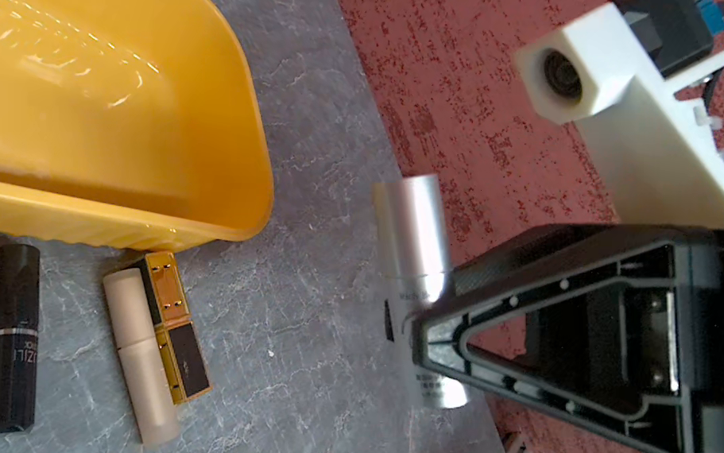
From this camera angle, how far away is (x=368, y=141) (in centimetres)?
69.3

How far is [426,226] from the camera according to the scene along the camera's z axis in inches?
7.97

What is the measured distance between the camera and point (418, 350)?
0.631 ft

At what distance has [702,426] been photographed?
0.646 feet

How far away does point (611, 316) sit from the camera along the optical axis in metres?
0.20

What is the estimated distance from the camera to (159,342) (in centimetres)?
27.2

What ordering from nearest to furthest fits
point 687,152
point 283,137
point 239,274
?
point 687,152
point 239,274
point 283,137

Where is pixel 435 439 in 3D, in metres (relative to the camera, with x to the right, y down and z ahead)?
(0.061, 0.190, 0.569)

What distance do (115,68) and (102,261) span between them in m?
0.13

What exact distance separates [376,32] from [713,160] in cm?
67.3

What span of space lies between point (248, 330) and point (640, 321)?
0.774ft

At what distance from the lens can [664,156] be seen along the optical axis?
22.2cm

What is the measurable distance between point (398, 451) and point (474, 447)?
0.554 ft

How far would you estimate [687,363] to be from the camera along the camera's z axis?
0.647 feet

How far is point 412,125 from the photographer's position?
816 mm

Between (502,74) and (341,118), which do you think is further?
(502,74)

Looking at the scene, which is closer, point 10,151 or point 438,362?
point 438,362

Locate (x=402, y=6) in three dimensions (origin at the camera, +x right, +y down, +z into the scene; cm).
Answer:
(5.0, -29.8, 81.3)

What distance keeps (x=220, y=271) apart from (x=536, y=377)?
223mm

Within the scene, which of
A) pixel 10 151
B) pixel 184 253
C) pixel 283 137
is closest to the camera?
pixel 10 151

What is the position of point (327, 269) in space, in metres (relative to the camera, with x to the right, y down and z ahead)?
(-0.035, 0.036, 0.494)

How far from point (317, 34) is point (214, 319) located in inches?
16.78

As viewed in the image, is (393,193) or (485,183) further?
(485,183)
